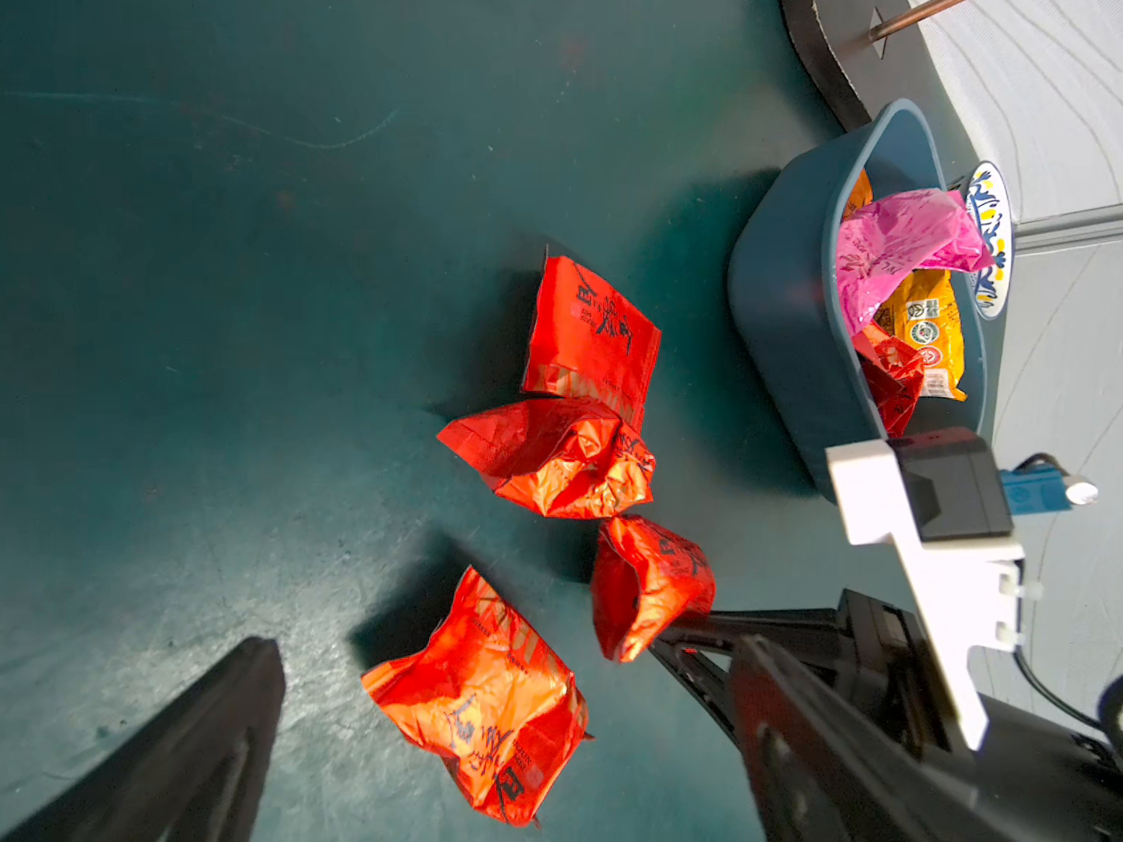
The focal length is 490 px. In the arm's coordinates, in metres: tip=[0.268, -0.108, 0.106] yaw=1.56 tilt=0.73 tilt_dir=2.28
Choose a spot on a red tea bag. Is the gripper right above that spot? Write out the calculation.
Red tea bag: at (560, 458)
Spot straight below the gripper: (360, 545)
Error right in the picture: about 0.058 m
Error up in the picture: about 0.031 m
Picture right, in the arm's axes = (cos(yaw), sin(yaw)) = (cos(1.56), sin(1.56)) = (0.011, 1.000)
Picture up, in the arm's axes = (-sin(yaw), cos(yaw)) = (-1.000, 0.011)
Move = error right * picture right + error up * picture up = 0.058 * (0.011, 1.000) + 0.031 * (-1.000, 0.011) = (-0.030, 0.058) m
Target = tip + move = (0.268, -0.108) + (-0.030, 0.058) = (0.238, -0.050) m
Distance to move = sqrt((-0.030)^2 + 0.058^2) = 0.065 m
Lined up (within 0.02 m)? 0.065 >= 0.02, so no
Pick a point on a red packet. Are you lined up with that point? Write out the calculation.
Red packet: at (483, 702)
Spot straight below the gripper: (360, 545)
Error right in the picture: about 0.035 m
Error up in the picture: about -0.052 m
Picture right, in the arm's axes = (cos(yaw), sin(yaw)) = (cos(1.56), sin(1.56)) = (0.011, 1.000)
Picture up, in the arm's axes = (-sin(yaw), cos(yaw)) = (-1.000, 0.011)
Move = error right * picture right + error up * picture up = 0.035 * (0.011, 1.000) + (-0.052) * (-1.000, 0.011) = (0.052, 0.034) m
Target = tip + move = (0.268, -0.108) + (0.052, 0.034) = (0.320, -0.074) m
Distance to move = sqrt(0.052^2 + 0.034^2) = 0.062 m
Lined up (within 0.02 m)? 0.062 >= 0.02, so no
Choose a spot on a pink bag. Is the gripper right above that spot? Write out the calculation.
Pink bag: at (916, 229)
Spot straight below the gripper: (360, 545)
Error right in the picture: about 0.264 m
Error up in the picture: about 0.131 m
Picture right, in the arm's axes = (cos(yaw), sin(yaw)) = (cos(1.56), sin(1.56)) = (0.011, 1.000)
Picture up, in the arm's axes = (-sin(yaw), cos(yaw)) = (-1.000, 0.011)
Move = error right * picture right + error up * picture up = 0.264 * (0.011, 1.000) + 0.131 * (-1.000, 0.011) = (-0.128, 0.265) m
Target = tip + move = (0.268, -0.108) + (-0.128, 0.265) = (0.140, 0.157) m
Distance to move = sqrt((-0.128)^2 + 0.265^2) = 0.294 m
Lined up (within 0.02 m)? 0.294 >= 0.02, so no
